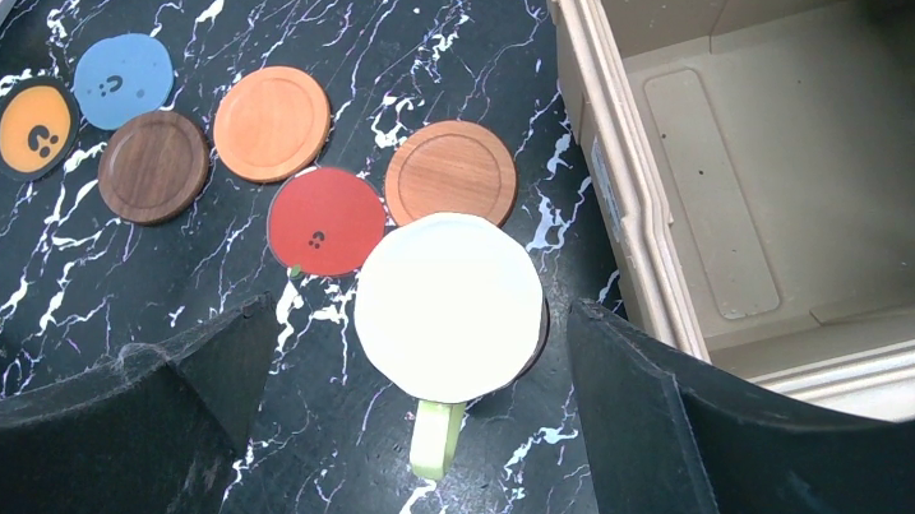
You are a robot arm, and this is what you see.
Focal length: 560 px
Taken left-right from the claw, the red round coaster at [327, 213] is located 7 cm left.
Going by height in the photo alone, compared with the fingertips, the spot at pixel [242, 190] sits higher.
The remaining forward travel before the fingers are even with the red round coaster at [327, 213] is 18 cm.
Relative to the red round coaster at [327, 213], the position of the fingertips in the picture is lower.
